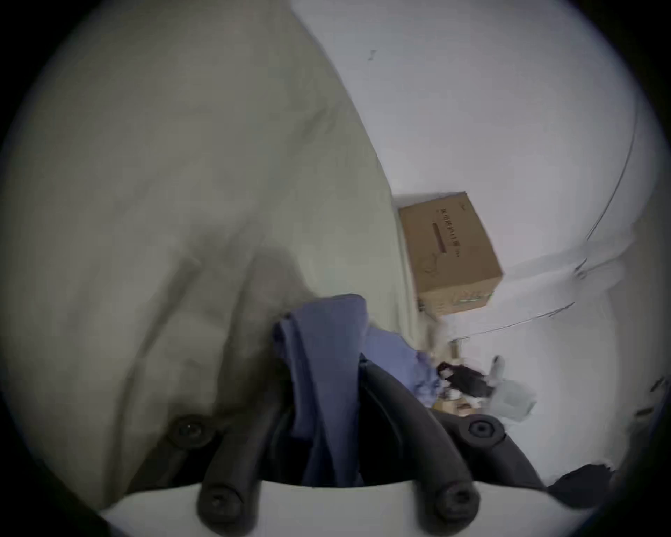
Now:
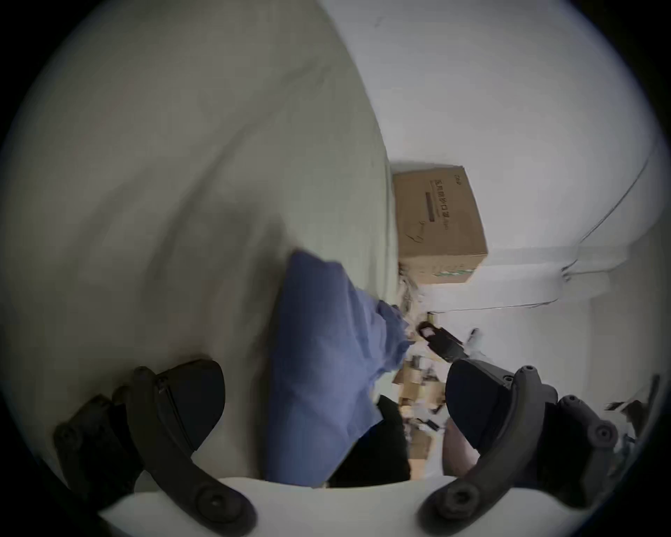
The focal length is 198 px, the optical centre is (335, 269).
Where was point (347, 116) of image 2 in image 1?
[353, 164]
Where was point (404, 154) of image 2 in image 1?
[408, 187]
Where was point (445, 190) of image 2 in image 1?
[451, 218]
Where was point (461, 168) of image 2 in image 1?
[464, 194]
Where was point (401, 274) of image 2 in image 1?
[421, 310]
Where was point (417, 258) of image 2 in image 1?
[434, 291]
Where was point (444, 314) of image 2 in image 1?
[468, 340]
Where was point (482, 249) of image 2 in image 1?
[496, 271]
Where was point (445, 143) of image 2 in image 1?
[444, 171]
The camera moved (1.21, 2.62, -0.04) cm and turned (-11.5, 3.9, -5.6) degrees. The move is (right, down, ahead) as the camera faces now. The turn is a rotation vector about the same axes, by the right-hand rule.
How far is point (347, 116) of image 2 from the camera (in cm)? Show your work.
In image 1: (353, 164)
Lens distortion: too large to triangulate
Estimated depth: about 30.5 cm
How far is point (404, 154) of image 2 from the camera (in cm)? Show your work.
In image 1: (408, 187)
Lens distortion: too large to triangulate
Estimated depth: about 99.8 cm
